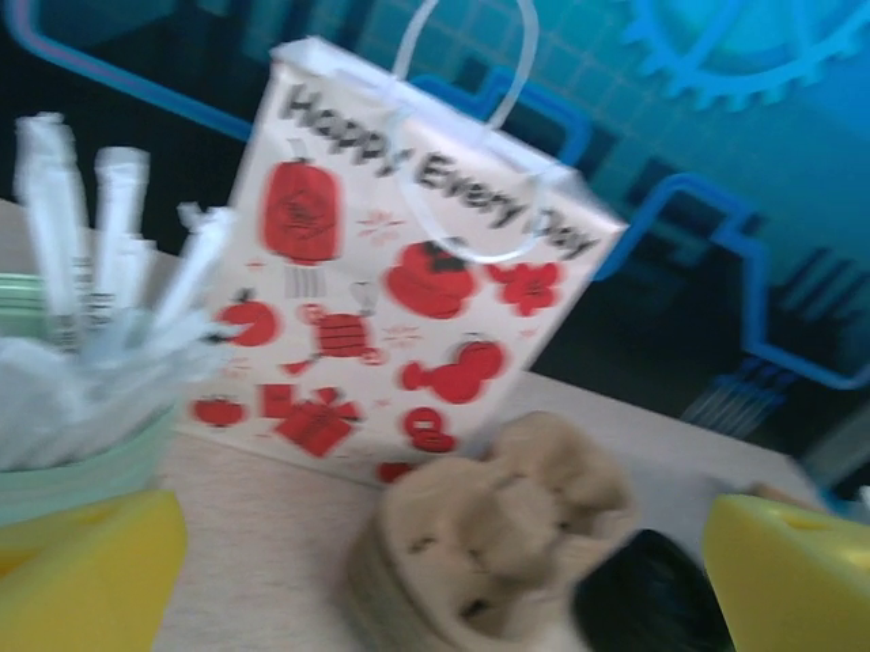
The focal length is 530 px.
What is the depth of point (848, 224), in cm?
61.2
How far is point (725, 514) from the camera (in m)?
0.09
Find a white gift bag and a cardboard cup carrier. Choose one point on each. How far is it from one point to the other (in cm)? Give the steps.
White gift bag: pixel (408, 257), depth: about 31.3 cm
Cardboard cup carrier: pixel (496, 545), depth: about 32.5 cm
Gap across the image: about 18.4 cm
Depth gap = 32.5 - 31.3 = 1.2 cm
Total distance = sqrt(gap across the image^2 + depth gap^2) = sqrt(18.4^2 + 1.2^2) = 18.4 cm
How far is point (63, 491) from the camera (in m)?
0.17
